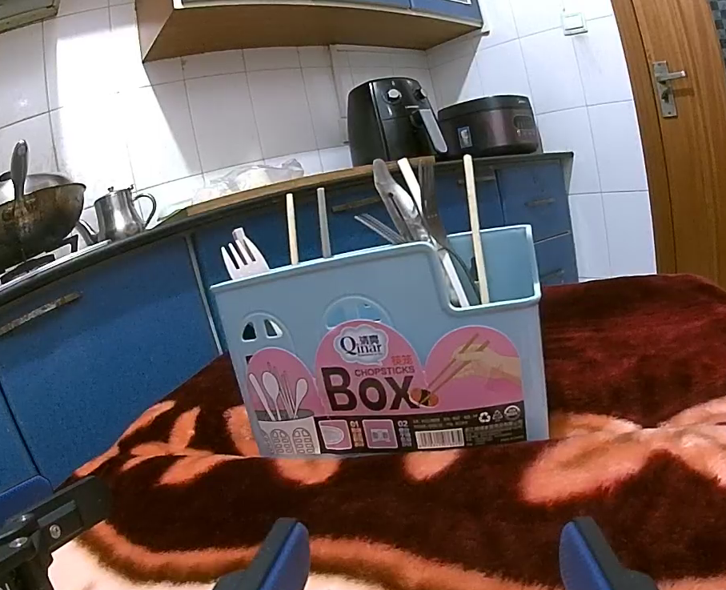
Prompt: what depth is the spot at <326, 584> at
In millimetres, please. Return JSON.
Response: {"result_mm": 169}

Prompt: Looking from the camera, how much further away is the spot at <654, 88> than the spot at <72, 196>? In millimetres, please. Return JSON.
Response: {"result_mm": 380}

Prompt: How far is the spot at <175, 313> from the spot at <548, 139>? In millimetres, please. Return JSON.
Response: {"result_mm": 1320}

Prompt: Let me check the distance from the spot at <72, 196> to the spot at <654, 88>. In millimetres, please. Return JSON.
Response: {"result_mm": 1509}

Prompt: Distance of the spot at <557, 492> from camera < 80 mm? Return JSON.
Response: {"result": false}

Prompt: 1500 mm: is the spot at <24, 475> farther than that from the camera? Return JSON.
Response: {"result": false}

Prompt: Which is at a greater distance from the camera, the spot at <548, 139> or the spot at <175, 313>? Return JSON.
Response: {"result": "spot at <548, 139>"}

